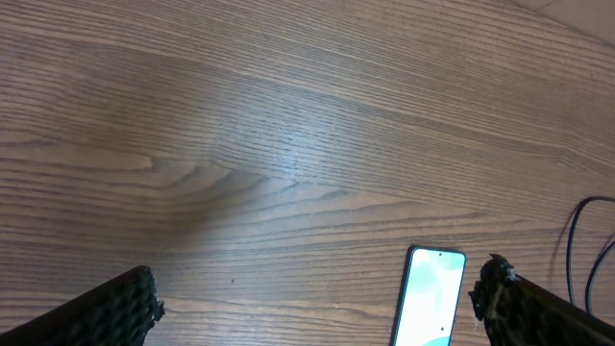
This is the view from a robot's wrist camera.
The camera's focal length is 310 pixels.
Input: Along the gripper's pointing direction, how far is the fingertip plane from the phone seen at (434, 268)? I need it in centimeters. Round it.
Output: Approx. 20 cm
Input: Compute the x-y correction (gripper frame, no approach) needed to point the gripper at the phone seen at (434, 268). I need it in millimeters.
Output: Right by 144 mm / down by 180 mm
